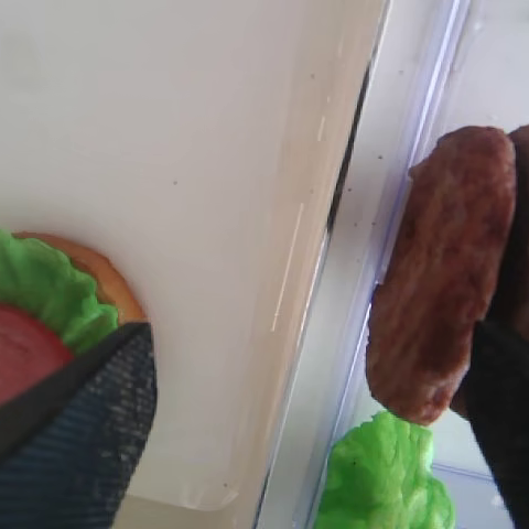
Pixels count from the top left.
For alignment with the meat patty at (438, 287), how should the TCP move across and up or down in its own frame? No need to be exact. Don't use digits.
right by thirty-one millimetres, up by eleven millimetres

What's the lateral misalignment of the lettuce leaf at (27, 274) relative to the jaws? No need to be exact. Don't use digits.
left by one hundred eight millimetres

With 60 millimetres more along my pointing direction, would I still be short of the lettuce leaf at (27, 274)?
yep

